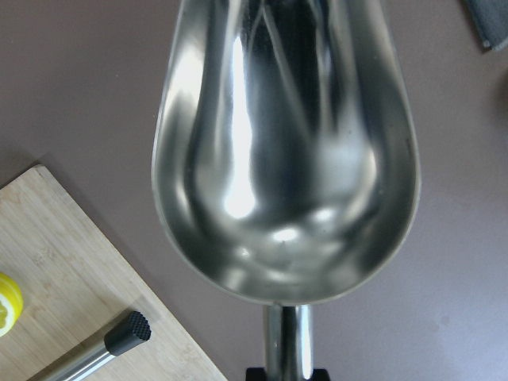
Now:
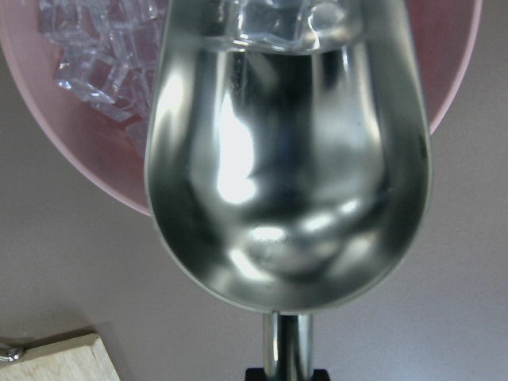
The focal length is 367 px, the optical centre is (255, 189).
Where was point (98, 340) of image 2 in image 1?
[42, 166]
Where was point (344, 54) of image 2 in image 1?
out of view
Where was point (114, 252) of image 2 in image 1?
[28, 84]
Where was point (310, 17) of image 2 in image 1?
out of view
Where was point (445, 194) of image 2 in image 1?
out of view
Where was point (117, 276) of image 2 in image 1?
[38, 105]
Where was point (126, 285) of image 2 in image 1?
[49, 111]
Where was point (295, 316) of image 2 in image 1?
moved
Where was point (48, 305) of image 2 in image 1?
out of view
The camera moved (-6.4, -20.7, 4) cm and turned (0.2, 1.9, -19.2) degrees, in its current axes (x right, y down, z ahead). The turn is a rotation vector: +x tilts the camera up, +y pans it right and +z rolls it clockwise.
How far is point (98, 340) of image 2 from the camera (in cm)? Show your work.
Same point in image 1: (42, 166)
Lens distortion: small
Without the rotation = (42, 166) rotated by (-0.2, -1.9, 19.2) degrees = (45, 95)
Shift in y = 95 − 340 = -245 px
Pixels from centre = 95 − 189 = -94 px
Depth = (focal length × move down − pixels from centre × move ahead) / shift = (367 × (-20.7) − (-94) × 4) / (-245) = (-7596.9 − (-376)) / (-245) = -7220.9 / (-245) = 29.5 cm
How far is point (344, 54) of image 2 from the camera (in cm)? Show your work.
Same point in image 1: out of view, so can't triangulate
Depth ≈ 14.9 cm
